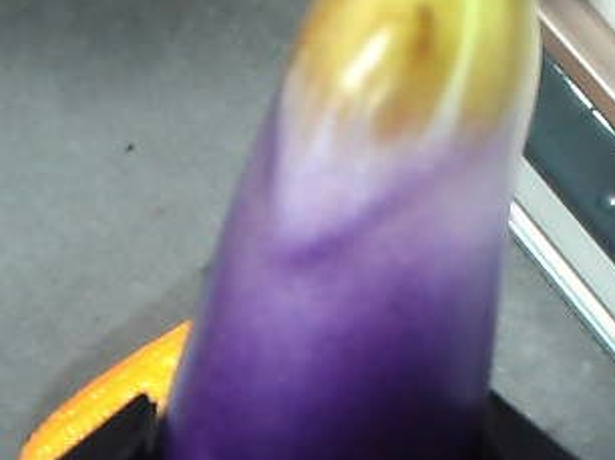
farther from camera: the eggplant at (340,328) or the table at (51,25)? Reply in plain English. It's the table.
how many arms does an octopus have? An octopus has eight arms.
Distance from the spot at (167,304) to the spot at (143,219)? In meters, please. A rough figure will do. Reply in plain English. It comes to 0.05 m.
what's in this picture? A purple eggplant with a yellowish end is very close to the camera, above a grey surface with a metal-edged dark panel at the right.
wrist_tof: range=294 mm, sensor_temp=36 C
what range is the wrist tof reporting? The wrist ToF reports a range of 294 mm.
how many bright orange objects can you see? There is one bright orange object.
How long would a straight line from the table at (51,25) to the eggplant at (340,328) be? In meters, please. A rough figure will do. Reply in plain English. Roughly 0.49 m.
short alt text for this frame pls Close-up of a purple eggplant
